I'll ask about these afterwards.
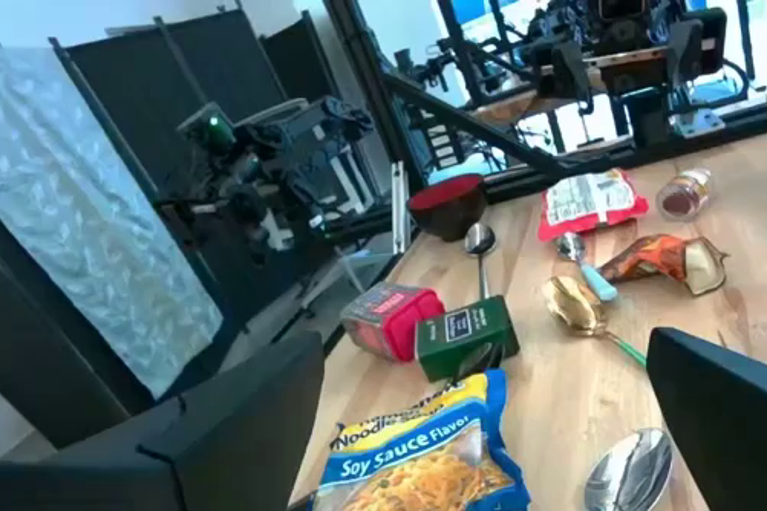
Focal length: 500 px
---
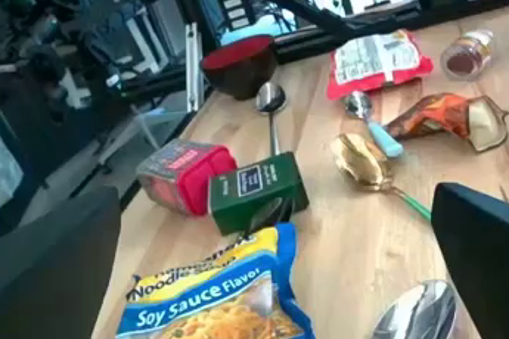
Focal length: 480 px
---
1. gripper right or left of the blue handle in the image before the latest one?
Left
